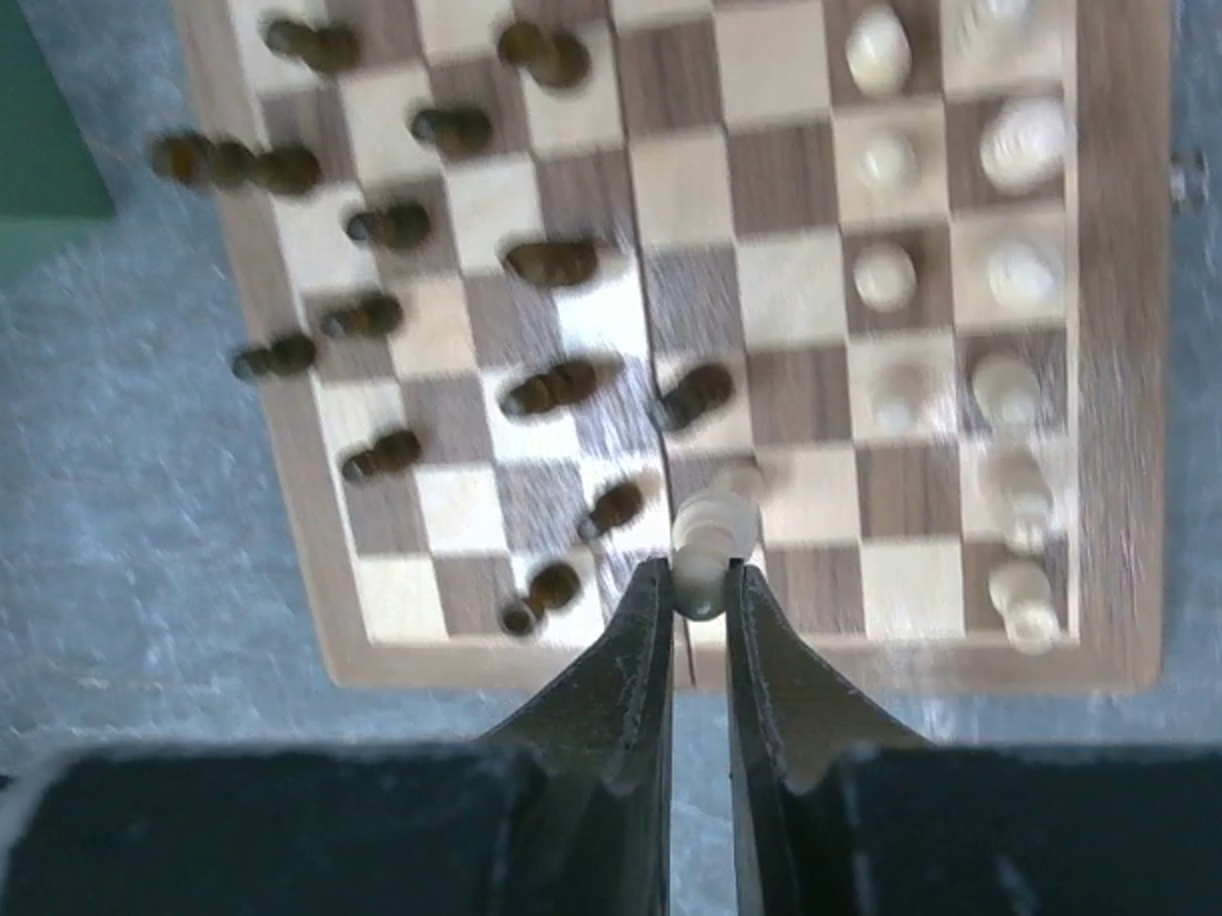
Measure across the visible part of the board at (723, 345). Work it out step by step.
Physical span: about 25.6 cm
Edge pixels: (323, 345), (1165, 345)
Span in pixels = 1165 - 323 = 842 px
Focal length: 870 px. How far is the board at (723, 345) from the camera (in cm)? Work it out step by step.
Distance = focal length * physical span / span in pixels = 870 * 25.6 / 842 = 26.5 cm
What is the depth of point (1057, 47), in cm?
21.8
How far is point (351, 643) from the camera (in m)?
0.315
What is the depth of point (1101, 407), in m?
0.238
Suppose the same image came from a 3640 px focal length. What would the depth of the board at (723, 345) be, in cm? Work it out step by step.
Distance = focal length * physical span / span in pixels = 3640 * 25.6 / 842 = 110.7 cm
